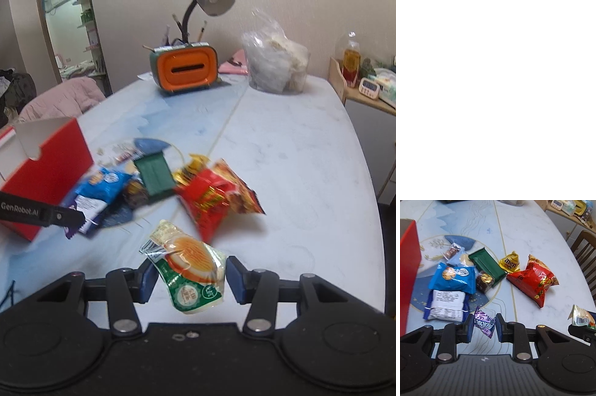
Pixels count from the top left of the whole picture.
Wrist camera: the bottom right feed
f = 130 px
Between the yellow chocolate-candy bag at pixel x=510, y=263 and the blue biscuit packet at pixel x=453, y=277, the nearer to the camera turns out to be the blue biscuit packet.
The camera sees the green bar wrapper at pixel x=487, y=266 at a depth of 29.7 cm.
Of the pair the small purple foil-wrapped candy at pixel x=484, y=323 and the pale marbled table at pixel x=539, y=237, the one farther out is the pale marbled table.
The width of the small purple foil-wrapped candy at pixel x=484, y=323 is 1.7 cm.
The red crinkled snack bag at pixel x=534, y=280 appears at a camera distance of 26.1 cm.
